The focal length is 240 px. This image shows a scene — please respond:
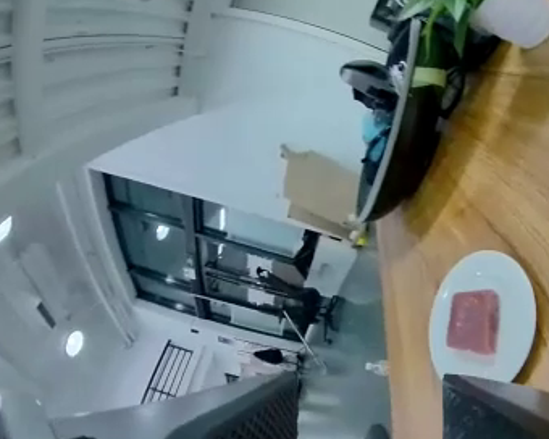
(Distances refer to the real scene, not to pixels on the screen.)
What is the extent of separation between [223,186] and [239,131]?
2.687 ft

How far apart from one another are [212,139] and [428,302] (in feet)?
11.207

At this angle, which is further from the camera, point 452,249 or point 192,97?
point 192,97

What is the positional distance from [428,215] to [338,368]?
8.284 ft

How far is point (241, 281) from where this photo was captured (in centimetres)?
492.7

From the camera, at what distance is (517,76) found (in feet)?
0.681

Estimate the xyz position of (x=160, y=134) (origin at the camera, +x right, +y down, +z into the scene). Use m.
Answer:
(-1.569, -1.141, 3.434)

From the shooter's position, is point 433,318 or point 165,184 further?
point 165,184

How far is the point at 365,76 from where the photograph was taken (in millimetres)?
419

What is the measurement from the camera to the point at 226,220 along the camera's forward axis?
4.424m

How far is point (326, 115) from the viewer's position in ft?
9.276

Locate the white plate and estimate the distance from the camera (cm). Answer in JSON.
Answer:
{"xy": [514, 284], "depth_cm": 13.8}

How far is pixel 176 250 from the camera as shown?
16.591 feet

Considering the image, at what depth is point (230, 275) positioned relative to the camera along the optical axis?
496.8 centimetres

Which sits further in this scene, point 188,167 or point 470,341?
point 188,167

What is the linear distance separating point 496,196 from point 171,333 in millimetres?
7002

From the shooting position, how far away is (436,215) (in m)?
0.345

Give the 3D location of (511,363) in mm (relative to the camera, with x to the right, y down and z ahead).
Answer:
(183, 116, 111)
